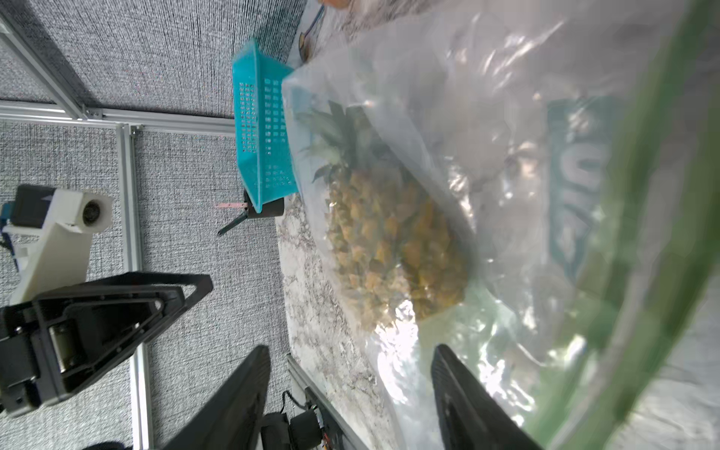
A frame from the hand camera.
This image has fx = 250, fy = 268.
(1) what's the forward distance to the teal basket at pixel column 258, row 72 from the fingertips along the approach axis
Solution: 0.372 meters
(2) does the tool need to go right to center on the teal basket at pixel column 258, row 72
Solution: nope
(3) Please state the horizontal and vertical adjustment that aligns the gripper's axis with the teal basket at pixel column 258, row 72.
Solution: left by 0.144 meters; up by 0.102 meters
